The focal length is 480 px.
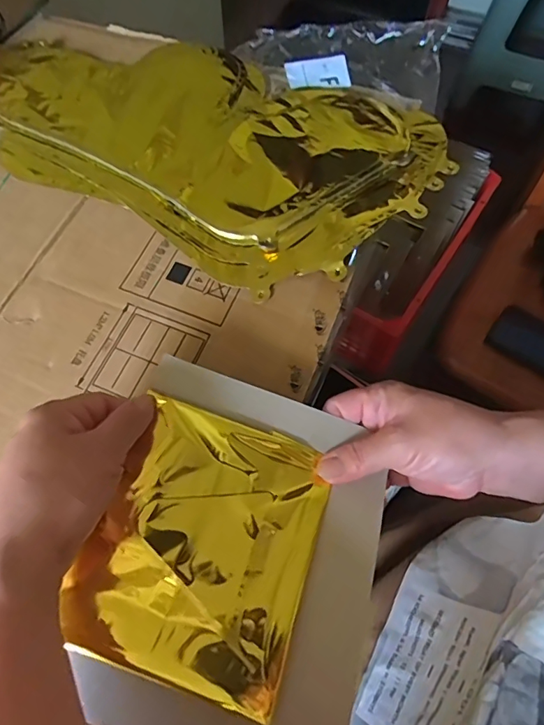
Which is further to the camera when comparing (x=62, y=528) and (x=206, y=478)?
(x=206, y=478)

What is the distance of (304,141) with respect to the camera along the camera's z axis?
1.462 ft

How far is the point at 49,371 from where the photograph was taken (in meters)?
0.36

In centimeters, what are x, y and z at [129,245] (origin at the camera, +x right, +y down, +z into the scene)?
(-12.1, -9.9, 40.4)

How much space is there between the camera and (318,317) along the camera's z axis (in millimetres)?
380

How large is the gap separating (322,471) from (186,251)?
21.3 centimetres

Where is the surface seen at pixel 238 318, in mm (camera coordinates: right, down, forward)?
(-26, -35, 377)

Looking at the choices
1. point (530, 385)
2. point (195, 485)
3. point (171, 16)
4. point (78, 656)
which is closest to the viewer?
point (78, 656)

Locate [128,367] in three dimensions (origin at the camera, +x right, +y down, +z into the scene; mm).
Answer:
(-107, 3, 359)

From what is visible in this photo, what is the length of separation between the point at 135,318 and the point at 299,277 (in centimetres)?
13.4

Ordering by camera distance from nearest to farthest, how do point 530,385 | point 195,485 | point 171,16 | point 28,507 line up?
point 28,507
point 195,485
point 530,385
point 171,16

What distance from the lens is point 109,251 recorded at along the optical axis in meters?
0.40

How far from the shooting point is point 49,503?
216mm

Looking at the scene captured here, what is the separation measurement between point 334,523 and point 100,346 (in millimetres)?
212

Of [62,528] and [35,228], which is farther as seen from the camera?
[35,228]

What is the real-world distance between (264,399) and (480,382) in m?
0.52

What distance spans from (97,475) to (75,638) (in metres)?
0.09

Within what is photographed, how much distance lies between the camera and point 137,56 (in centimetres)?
50.8

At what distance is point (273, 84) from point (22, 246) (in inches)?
11.79

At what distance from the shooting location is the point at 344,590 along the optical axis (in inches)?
11.50

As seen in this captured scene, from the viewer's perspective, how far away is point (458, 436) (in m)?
0.29

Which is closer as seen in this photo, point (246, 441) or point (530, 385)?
point (246, 441)

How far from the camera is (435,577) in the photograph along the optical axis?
1.119 feet
